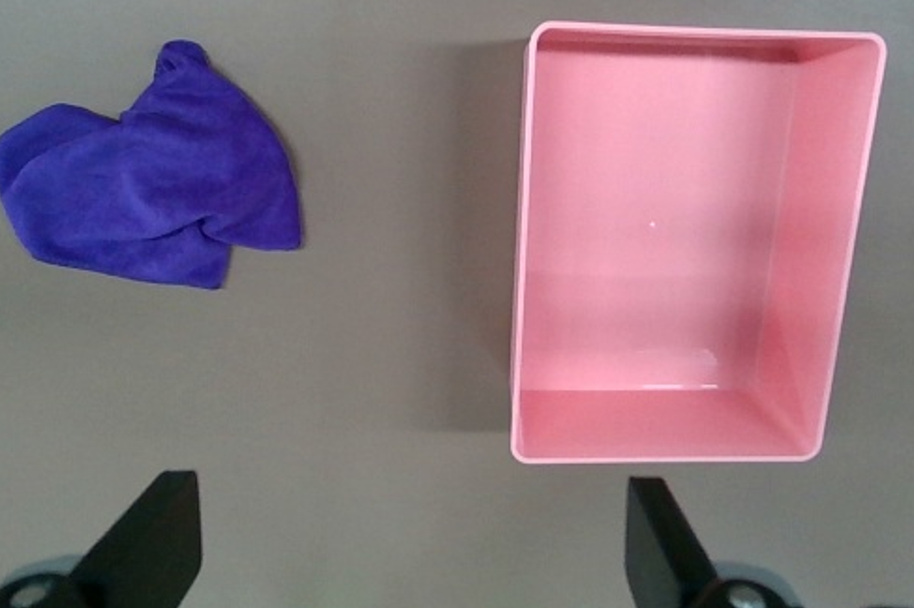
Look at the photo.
How far does the purple cloth at (149, 194) sit from the gripper fingertips? Reply in plain English. Measured from the fingertips, the purple cloth at (149, 194) is 44.4 centimetres away.
